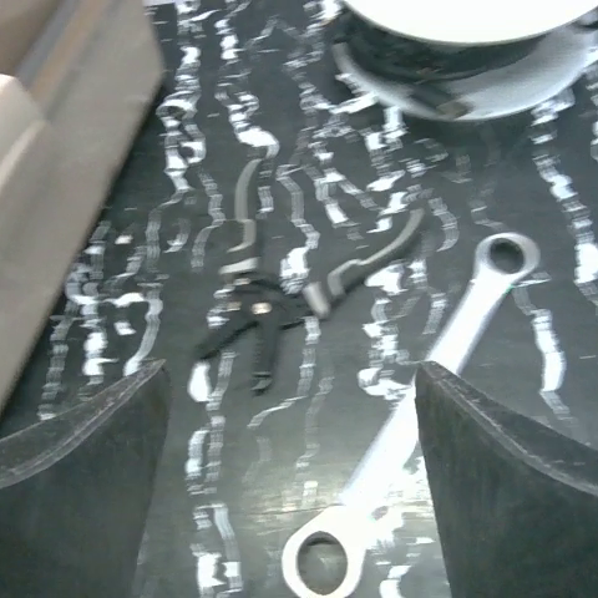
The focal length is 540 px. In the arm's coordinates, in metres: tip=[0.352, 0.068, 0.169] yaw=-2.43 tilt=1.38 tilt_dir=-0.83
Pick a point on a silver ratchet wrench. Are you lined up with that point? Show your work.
Silver ratchet wrench: at (341, 523)
Spot straight below the gripper: (332, 482)
Error right in the picture ≈ 0.004 m
Error up in the picture ≈ -0.021 m
Picture right, in the arm's axes = (cos(yaw), sin(yaw)) = (cos(-2.43), sin(-2.43)) = (-0.757, -0.653)
Picture up, in the arm's axes = (-sin(yaw), cos(yaw)) = (0.653, -0.757)
Move = error right × picture right + error up × picture up = 0.004 × (-0.757, -0.653) + (-0.021) × (0.653, -0.757) = (-0.017, 0.013) m
Target = tip + move = (0.352, 0.068) + (-0.017, 0.013) = (0.335, 0.081) m
Length of the move = √((-0.017)² + 0.013²) = 0.021 m
Lined up (within 0.02 m)? 0.021 ≥ 0.02, so no
